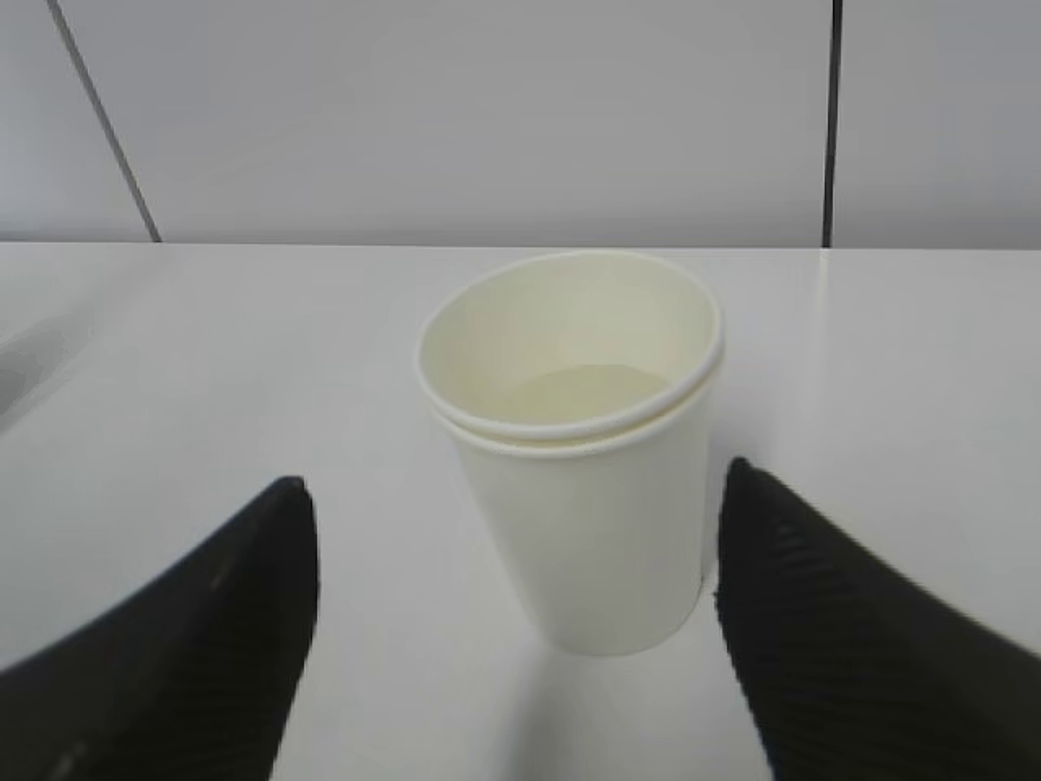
What's the grasp width for the cup?
Roughly 5.9cm.
I'd like the distance from the camera to the cup.
Close to 22.9cm.
The cup length?
I make the cup about 10.4cm.
